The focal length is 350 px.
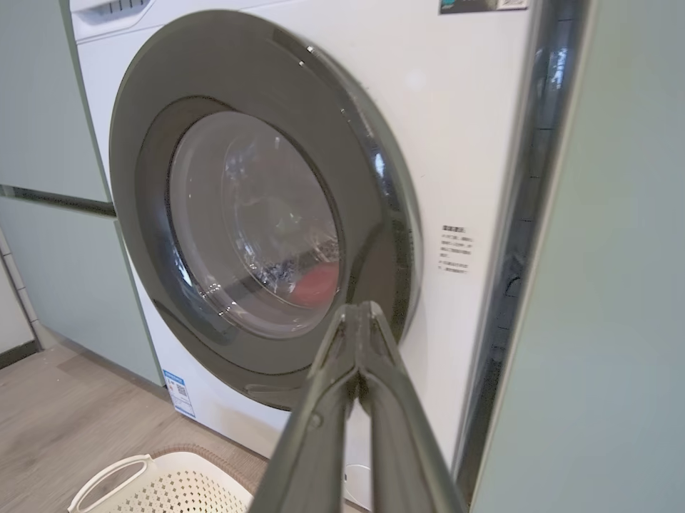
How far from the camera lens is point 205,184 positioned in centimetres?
50.0

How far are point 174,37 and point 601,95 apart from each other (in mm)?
427

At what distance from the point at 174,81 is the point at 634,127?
0.47 m

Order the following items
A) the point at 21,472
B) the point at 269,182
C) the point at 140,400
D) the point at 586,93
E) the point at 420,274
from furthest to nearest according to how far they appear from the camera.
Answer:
the point at 140,400 > the point at 21,472 > the point at 269,182 > the point at 420,274 > the point at 586,93

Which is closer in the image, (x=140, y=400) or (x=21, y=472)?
(x=21, y=472)

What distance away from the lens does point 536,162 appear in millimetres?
290

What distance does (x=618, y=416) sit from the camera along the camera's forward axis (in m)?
0.32

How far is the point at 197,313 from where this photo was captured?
565 mm

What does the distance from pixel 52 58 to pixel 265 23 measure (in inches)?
17.09

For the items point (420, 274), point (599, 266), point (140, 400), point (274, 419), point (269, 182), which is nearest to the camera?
point (599, 266)

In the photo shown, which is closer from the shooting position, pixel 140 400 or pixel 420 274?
pixel 420 274

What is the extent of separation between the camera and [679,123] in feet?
0.75

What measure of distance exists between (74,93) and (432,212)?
57.9 cm

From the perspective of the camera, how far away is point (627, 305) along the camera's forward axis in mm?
284

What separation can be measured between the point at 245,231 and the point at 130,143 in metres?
0.20

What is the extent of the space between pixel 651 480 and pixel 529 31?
444 millimetres

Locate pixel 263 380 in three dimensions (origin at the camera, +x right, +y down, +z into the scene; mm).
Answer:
(-114, 181, 507)

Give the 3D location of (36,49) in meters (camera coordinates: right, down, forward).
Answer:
(-0.487, -0.330, 0.539)

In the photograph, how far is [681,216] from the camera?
24.6 cm

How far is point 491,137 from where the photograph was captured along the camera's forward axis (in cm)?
28.4

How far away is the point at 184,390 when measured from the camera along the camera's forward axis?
0.72 metres

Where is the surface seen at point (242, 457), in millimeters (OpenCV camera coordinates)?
(-201, 406, 696)

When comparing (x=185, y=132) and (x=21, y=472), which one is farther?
(x=21, y=472)
